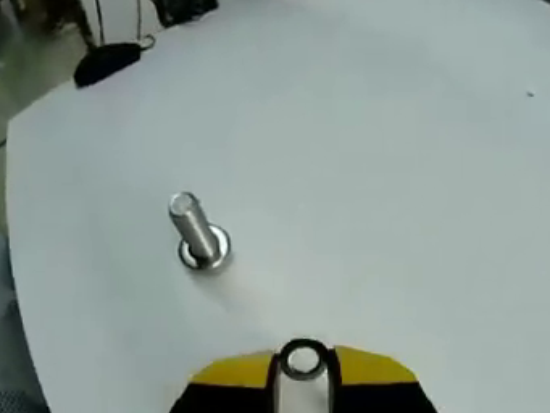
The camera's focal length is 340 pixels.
[INFO] the spot at (355, 158) depth value (m): 0.29
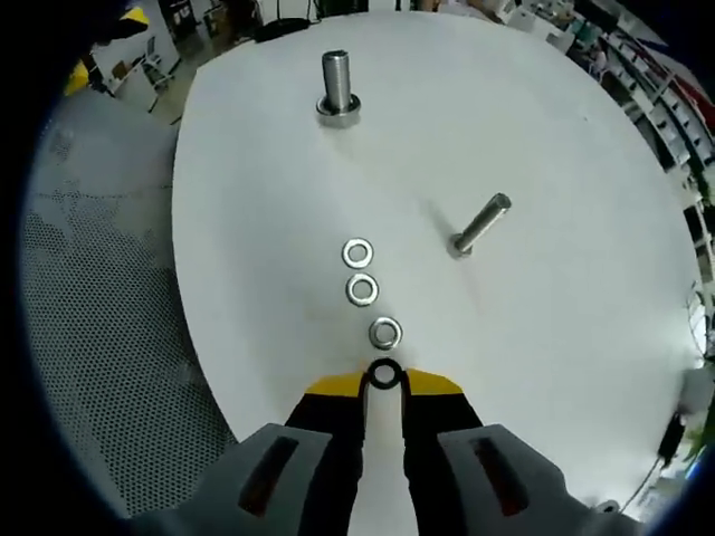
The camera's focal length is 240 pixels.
[INFO] the spot at (399, 409) depth value (m): 0.12
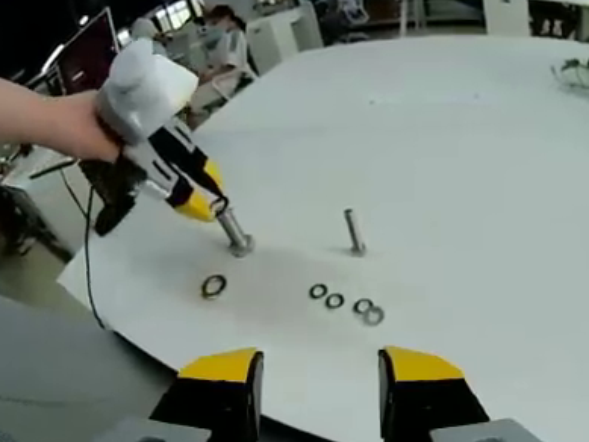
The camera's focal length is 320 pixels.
[INFO] the spot at (292, 371) depth value (m): 0.27
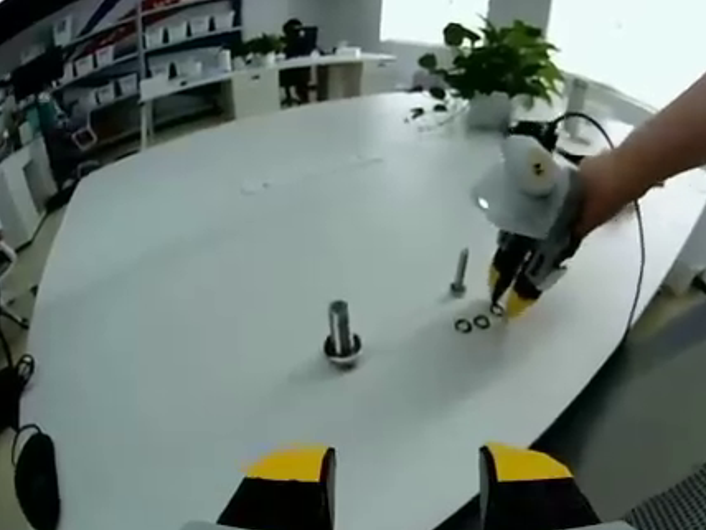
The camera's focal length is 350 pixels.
[INFO] the spot at (244, 194) depth value (m): 0.62
